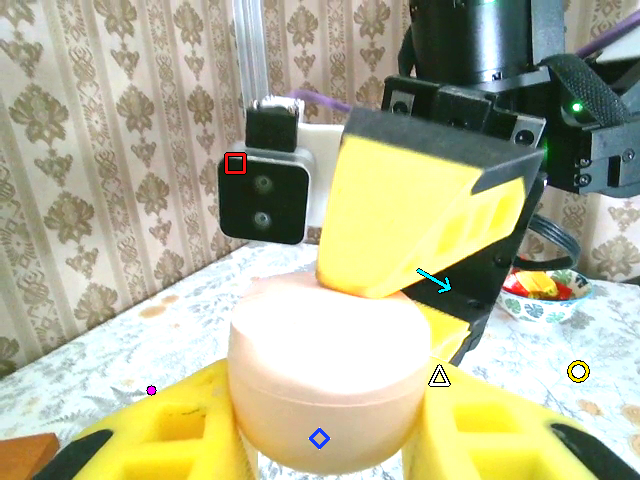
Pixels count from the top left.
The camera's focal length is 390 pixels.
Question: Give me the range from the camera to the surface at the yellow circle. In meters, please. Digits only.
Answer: 0.416

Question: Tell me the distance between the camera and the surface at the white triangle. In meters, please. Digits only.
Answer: 0.076

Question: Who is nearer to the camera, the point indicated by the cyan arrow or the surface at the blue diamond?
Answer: surface at the blue diamond

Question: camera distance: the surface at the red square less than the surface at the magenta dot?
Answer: yes

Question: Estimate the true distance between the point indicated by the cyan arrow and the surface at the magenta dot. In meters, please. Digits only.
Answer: 0.390

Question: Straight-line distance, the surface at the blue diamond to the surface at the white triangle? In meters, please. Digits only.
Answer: 0.028

